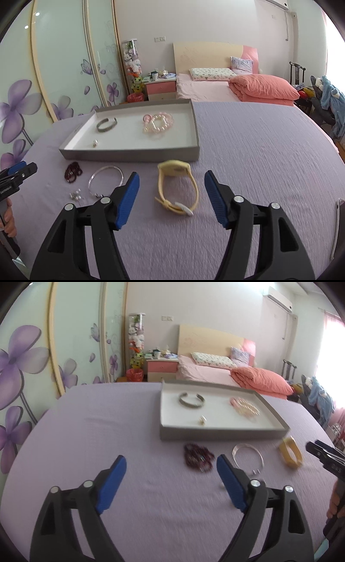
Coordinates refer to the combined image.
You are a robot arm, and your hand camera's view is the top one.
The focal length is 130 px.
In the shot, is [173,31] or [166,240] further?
[173,31]

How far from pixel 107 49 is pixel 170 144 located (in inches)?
75.22

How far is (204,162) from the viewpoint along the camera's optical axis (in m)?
0.223

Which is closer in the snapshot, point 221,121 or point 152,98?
point 221,121

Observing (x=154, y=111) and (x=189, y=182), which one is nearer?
(x=189, y=182)

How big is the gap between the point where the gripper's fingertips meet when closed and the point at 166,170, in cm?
6.2

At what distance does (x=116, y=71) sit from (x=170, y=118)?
6.215 ft

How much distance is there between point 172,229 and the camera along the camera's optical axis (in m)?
0.141

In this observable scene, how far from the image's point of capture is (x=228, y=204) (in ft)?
0.225

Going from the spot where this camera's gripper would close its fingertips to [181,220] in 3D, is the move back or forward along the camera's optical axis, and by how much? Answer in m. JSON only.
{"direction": "forward", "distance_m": 0.020}

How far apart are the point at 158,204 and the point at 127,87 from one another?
7.599ft

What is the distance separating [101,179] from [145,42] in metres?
2.225

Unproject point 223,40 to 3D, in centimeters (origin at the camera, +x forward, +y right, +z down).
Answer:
(161.1, 83.6, -162.8)

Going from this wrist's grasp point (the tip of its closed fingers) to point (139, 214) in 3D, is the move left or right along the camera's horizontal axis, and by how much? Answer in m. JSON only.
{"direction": "left", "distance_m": 0.046}

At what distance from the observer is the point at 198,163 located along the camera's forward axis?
0.223 metres

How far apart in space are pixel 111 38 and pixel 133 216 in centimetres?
224.3

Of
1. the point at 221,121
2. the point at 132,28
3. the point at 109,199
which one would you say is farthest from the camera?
the point at 132,28

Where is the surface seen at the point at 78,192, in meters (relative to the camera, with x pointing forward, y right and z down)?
(0.184, -0.171, 0.097)

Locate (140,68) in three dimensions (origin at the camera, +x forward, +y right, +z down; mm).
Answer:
(1865, -507, -1141)

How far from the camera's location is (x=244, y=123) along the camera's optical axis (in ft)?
0.998

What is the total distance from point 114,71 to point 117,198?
205.2 cm

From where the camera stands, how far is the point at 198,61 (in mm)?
1813

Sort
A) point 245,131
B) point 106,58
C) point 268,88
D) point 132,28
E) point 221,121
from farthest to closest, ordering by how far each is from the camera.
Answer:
1. point 132,28
2. point 106,58
3. point 268,88
4. point 221,121
5. point 245,131

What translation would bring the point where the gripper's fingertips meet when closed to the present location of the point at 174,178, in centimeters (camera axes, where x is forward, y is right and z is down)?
(7.5, 0.3, 2.4)

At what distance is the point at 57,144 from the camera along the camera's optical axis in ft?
1.040

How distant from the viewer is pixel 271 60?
1675 mm

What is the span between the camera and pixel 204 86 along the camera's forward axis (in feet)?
4.729
